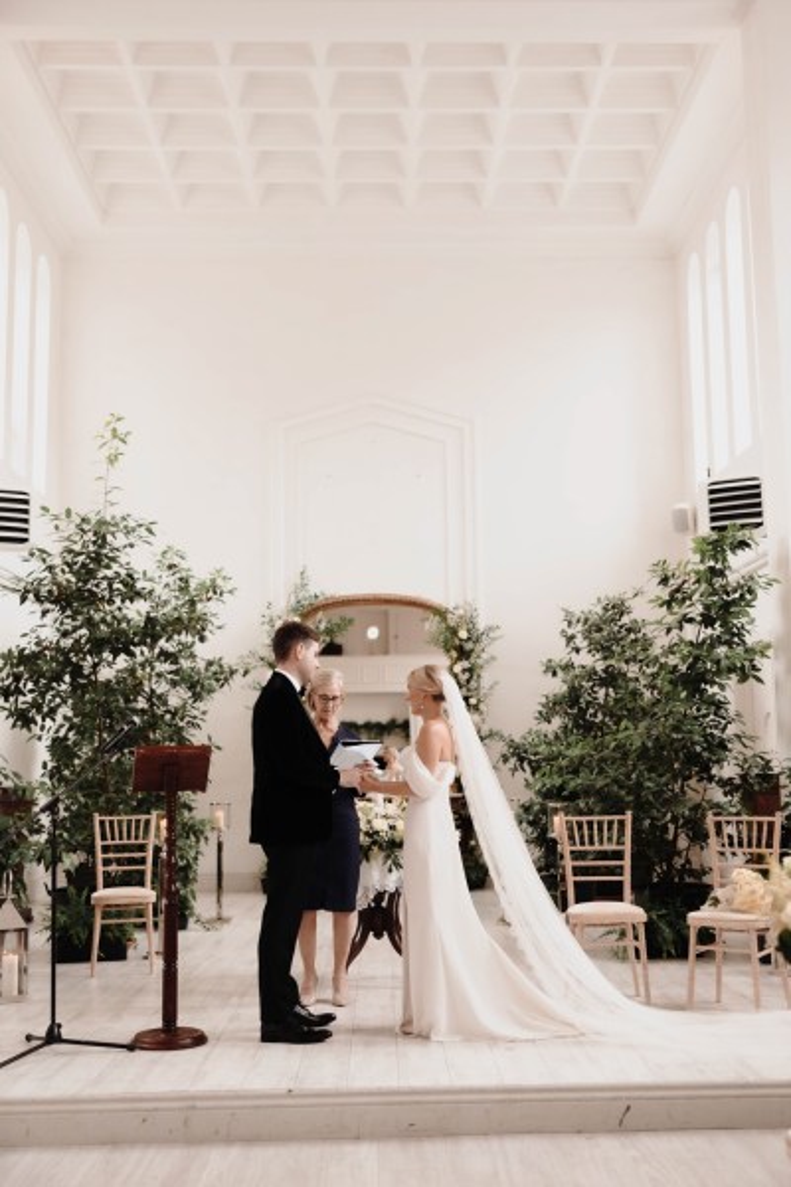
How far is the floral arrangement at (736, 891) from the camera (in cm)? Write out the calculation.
Endpoints: (707, 901), (771, 901)
True size ≈ 18.8 cm
Size in the image = 771 - 707 = 64 px
Focal length ≈ 1280 px
Distance from the camera = focal length · true size / size in the image = 1280 · 18.8 / 64 = 376.0 cm
